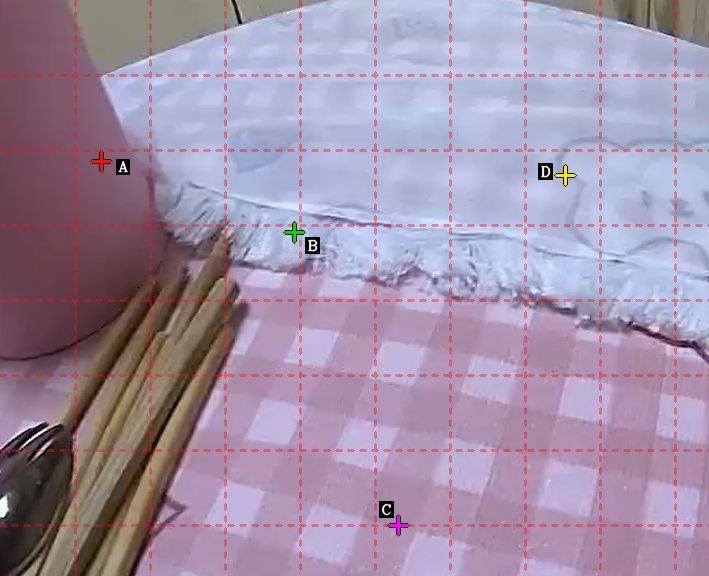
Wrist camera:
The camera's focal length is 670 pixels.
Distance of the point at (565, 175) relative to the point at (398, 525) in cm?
12.8 cm
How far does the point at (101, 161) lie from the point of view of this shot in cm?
18.6 cm
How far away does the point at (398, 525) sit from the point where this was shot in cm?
13.9 cm
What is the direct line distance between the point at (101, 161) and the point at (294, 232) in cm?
6.3 cm
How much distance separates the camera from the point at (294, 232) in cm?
20.6 cm
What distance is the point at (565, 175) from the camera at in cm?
21.0 cm
